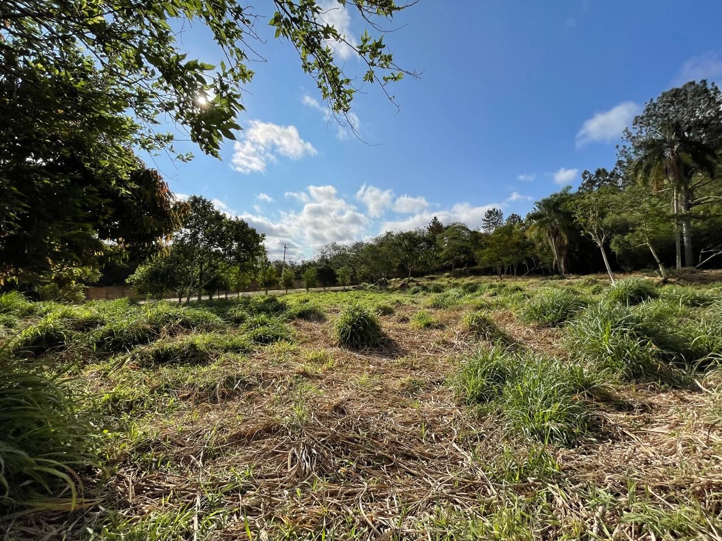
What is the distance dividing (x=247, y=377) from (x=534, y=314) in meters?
4.73

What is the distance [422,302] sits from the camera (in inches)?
355

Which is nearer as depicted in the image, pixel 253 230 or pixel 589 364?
pixel 589 364

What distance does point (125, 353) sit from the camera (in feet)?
11.2

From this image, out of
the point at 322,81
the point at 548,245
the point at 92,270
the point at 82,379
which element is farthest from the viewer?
the point at 548,245

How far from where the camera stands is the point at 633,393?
227cm

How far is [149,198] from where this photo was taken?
3338 millimetres

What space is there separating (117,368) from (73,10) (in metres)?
3.03

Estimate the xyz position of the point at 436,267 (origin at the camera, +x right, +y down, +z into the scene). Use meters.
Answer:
(9.39, -0.31, 34.22)

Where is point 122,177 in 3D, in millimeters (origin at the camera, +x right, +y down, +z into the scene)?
(-2456, -956, 2850)

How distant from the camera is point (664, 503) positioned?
47.7 inches

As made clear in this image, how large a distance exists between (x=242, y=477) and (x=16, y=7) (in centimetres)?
290

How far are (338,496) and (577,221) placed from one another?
16686mm

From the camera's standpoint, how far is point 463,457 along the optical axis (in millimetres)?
1700

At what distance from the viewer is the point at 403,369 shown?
11.0 feet

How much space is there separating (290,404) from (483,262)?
28858 millimetres

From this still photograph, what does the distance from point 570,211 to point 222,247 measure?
25520mm

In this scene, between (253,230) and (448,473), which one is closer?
(448,473)

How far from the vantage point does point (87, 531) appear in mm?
1141

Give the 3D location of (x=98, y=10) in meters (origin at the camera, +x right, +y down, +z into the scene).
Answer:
(-1.59, -1.58, 1.68)

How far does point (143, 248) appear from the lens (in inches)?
147

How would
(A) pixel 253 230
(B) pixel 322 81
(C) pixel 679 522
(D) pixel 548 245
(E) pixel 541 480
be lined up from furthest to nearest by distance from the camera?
(D) pixel 548 245, (A) pixel 253 230, (B) pixel 322 81, (E) pixel 541 480, (C) pixel 679 522

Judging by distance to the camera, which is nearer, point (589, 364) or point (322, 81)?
point (322, 81)
